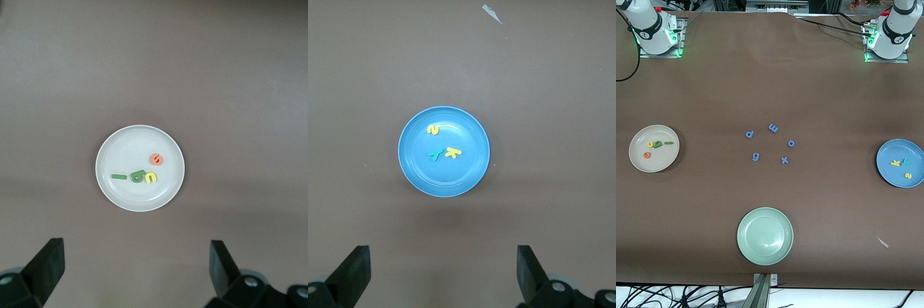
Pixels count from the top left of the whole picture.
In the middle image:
From where the picture was taken, the blue plate at <446, 180> is about 55.8 cm away.
Pixel <364, 13> is at a depth of 52.8 cm.
Measured in 3D, the distance from pixel <615, 123> to the blue plate at <446, 180> is 39.2 cm.
